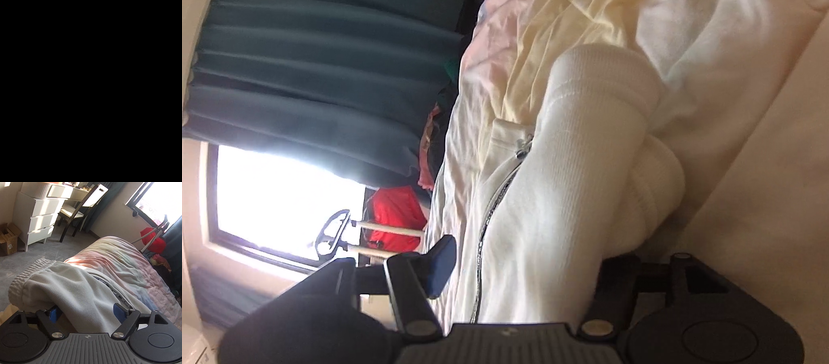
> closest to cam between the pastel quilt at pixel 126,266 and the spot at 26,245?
The pastel quilt at pixel 126,266
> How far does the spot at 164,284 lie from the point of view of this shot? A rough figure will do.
72 cm
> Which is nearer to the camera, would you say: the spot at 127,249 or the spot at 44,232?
The spot at 127,249
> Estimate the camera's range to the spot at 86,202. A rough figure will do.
101 cm
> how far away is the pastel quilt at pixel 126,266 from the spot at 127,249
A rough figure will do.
16 cm
